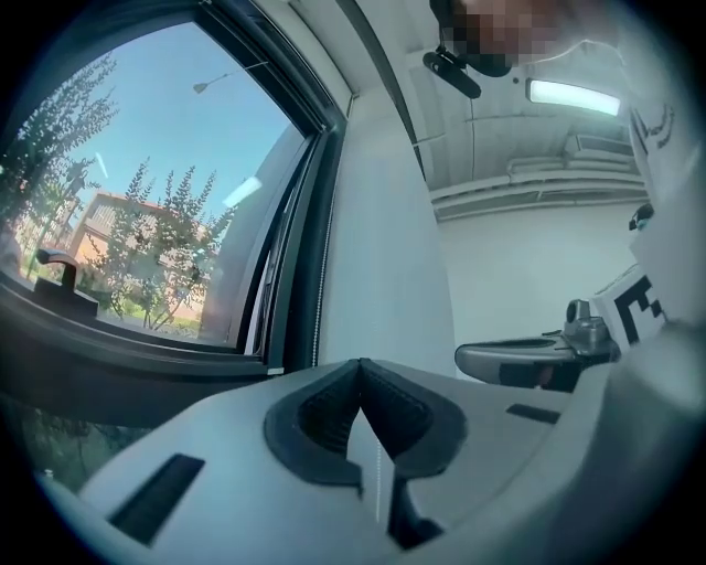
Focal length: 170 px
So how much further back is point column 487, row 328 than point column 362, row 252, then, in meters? 0.957 metres
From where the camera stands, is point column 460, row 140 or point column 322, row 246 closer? Point column 322, row 246
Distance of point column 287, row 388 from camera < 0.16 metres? Yes
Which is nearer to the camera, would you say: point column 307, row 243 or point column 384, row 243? Point column 384, row 243
